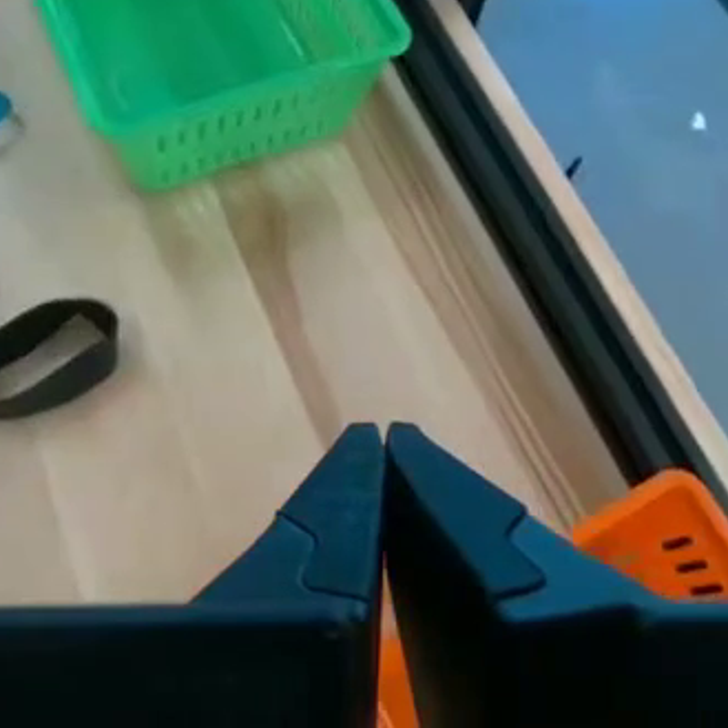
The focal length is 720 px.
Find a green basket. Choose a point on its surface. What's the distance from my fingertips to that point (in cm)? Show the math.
Where the fingertips would meet: at (390, 453), depth ≈ 10.9 cm
Green basket: at (231, 32), depth ≈ 31.0 cm
Forward = object depth − fingertip depth = 31.0 − 10.9 = 20.1 cm
Right of the fingertips ≈ -4.9 cm
Down from the fingertips ≈ -14.8 cm
Total distance = √(forward² + right² + down²) = √(20.1² + (-4.9)² + (-14.8)²) = 25.4 cm
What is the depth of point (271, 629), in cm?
3.4
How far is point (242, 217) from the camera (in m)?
0.276
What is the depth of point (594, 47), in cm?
152.3
